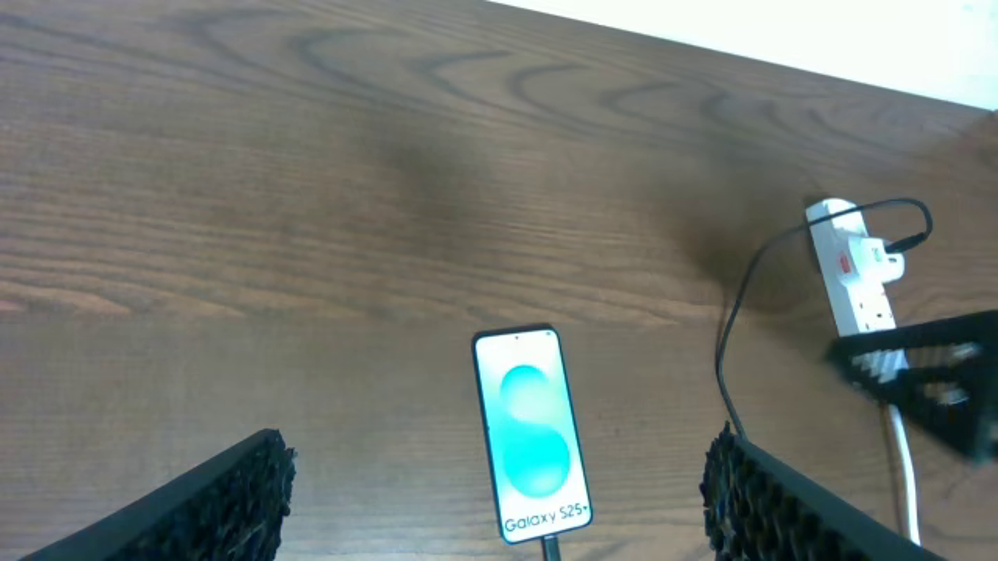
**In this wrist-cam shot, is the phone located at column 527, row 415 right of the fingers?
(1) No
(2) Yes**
(2) Yes

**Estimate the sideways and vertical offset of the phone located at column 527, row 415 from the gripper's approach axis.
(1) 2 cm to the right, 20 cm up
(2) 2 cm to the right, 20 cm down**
(2) 2 cm to the right, 20 cm down

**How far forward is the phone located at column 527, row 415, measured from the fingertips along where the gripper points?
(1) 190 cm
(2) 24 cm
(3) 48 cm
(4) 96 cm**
(2) 24 cm

